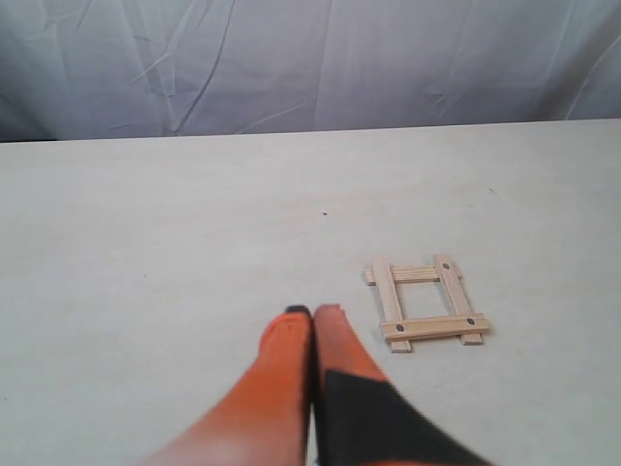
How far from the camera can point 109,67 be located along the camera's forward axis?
0.73m

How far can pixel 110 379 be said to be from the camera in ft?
1.32

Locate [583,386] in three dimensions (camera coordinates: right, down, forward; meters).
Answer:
(0.257, 0.144, 0.466)

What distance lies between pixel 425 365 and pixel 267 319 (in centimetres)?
15.4

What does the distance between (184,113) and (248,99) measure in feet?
0.36

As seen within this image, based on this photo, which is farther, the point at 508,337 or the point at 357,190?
the point at 357,190

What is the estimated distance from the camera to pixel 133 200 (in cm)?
57.0

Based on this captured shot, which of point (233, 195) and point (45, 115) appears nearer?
point (233, 195)

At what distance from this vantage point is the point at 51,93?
2.462 feet

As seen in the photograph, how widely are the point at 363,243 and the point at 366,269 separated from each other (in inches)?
1.88

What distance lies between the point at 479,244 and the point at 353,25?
1.372ft

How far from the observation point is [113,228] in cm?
53.1

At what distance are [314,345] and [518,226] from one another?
613 mm

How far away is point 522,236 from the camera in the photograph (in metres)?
0.63

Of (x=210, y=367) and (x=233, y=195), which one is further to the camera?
(x=233, y=195)

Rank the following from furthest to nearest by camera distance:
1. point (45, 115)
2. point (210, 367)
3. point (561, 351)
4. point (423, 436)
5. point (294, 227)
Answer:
1. point (45, 115)
2. point (294, 227)
3. point (561, 351)
4. point (210, 367)
5. point (423, 436)

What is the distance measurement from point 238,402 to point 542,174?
0.79 meters

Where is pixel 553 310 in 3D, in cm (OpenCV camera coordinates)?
(26.5, 8.4, 53.6)

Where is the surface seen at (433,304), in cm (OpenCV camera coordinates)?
(13.0, 7.6, 51.4)

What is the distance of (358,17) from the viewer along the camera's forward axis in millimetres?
771

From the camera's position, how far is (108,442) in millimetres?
368

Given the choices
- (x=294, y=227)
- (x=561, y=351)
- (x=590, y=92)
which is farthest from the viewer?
(x=590, y=92)

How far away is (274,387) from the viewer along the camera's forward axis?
0.08 meters
